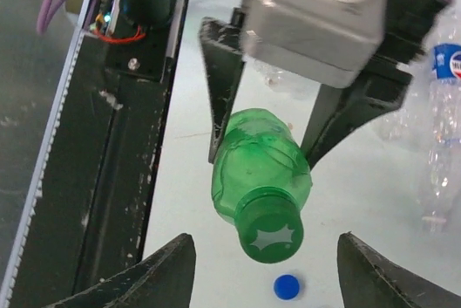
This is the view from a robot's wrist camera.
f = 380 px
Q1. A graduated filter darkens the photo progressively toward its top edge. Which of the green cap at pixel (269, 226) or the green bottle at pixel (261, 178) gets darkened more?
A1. The green bottle

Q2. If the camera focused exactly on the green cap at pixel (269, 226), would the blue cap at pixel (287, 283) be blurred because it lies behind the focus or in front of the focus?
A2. Behind the focus

